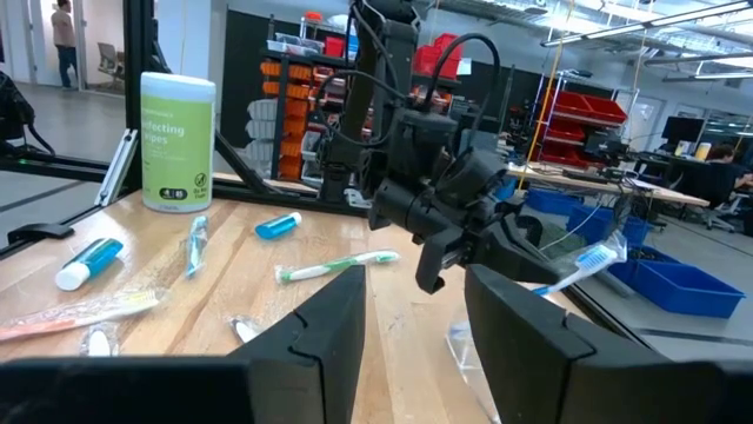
How far off are the gripper fingertips from the blue toothpaste tube at (90, 263)? In mm, please. Reply in plain English.
=> I'd put it at 439 mm.
Sideways, where's the toothbrush at (600, 254) compared to the fingertips? In mm, please. Reply in plain English.
=> Probably 177 mm right.
Tell me the distance from the viewpoint to the toothbrush at (600, 254). In mm, please. Reply in plain English.
=> 320 mm or so.
